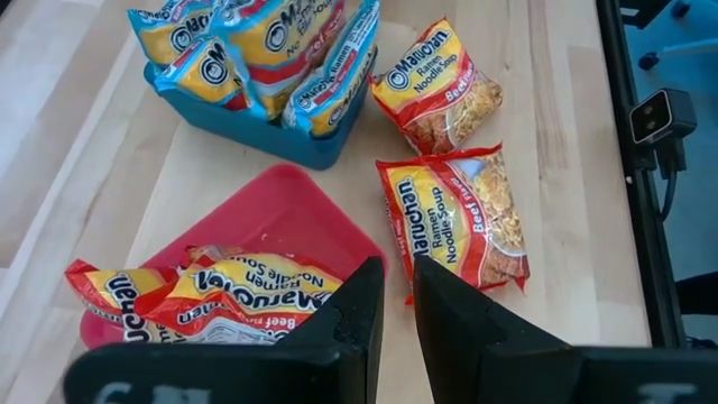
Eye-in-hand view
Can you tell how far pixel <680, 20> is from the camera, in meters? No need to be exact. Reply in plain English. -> The range from the camera to pixel <680, 20> is 1.71 meters.
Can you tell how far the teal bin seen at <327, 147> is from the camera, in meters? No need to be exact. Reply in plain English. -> The range from the camera to the teal bin seen at <327, 147> is 0.32 meters.
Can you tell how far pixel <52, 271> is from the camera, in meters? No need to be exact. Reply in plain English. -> The range from the camera to pixel <52, 271> is 0.31 meters.
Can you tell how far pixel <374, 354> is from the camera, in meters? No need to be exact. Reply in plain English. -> The range from the camera to pixel <374, 354> is 0.07 meters.
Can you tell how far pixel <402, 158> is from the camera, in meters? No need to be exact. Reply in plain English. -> The range from the camera to pixel <402, 158> is 0.37 meters.
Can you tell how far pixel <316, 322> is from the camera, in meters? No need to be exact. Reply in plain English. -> The range from the camera to pixel <316, 322> is 0.07 meters.
